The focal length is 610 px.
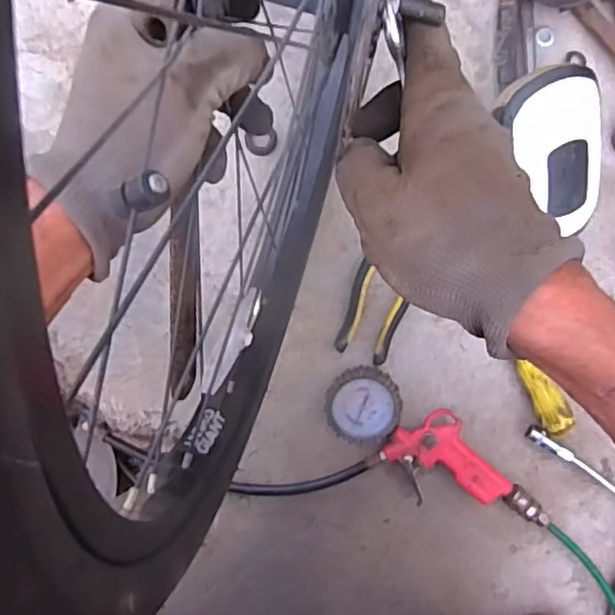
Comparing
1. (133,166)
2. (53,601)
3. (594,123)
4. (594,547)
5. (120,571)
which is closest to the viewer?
(53,601)

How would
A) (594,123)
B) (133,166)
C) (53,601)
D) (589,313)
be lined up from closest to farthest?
(53,601)
(589,313)
(133,166)
(594,123)

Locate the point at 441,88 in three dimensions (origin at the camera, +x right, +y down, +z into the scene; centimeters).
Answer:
(5.9, -9.5, 27.0)

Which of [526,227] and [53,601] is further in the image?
[526,227]

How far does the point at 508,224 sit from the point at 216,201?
1.251 ft

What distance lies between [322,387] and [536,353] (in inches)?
14.18

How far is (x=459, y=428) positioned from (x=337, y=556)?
18.4 centimetres

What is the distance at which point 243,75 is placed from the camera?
0.949 ft

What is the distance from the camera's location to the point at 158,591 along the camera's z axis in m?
0.24

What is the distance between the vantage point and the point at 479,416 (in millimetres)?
591

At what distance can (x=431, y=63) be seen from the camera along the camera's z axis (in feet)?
0.90

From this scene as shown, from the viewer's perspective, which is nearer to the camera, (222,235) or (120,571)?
(120,571)

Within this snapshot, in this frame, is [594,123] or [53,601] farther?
[594,123]

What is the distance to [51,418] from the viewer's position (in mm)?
119

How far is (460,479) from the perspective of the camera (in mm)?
566

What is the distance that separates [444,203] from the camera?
0.813ft

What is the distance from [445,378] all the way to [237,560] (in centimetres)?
28.7

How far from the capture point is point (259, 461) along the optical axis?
0.62m

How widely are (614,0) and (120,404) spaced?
638 mm

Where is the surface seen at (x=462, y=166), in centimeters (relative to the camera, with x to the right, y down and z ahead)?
(6.5, -5.8, 25.5)

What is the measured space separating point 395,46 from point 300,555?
502 millimetres

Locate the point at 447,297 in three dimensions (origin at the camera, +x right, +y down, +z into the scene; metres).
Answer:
(0.059, -0.004, 0.252)

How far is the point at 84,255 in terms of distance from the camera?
29.9 cm
